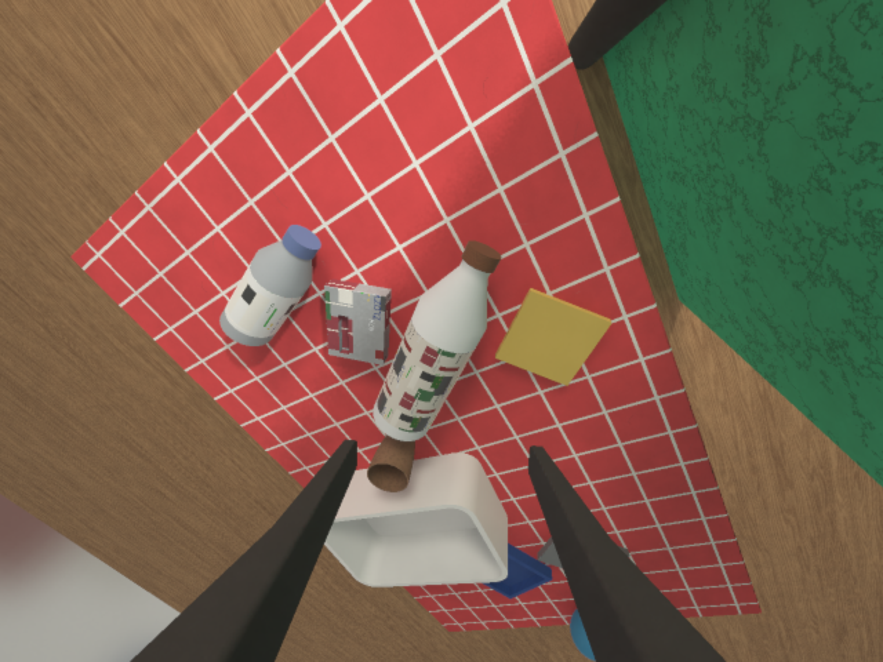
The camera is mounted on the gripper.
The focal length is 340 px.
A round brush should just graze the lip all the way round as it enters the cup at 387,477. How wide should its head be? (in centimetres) 4.5 centimeters.
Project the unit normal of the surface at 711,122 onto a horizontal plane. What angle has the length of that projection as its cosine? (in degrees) 0°.
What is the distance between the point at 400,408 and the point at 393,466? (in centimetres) 12.1 centimeters.
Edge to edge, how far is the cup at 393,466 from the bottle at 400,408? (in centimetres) 3.1 centimeters.
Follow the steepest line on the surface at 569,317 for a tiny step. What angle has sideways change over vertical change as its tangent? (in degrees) 90°.
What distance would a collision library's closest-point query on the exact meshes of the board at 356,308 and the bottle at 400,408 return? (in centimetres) 1.1 centimeters.
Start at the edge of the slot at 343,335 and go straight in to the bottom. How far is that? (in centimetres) 0.7 centimeters.
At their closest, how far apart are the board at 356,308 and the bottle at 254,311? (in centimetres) 1.2 centimeters.
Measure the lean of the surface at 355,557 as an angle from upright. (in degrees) 0°.
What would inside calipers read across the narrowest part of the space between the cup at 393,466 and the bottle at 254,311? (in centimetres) 16.9 centimeters.
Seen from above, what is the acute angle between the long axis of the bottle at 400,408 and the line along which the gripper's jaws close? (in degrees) 68°.
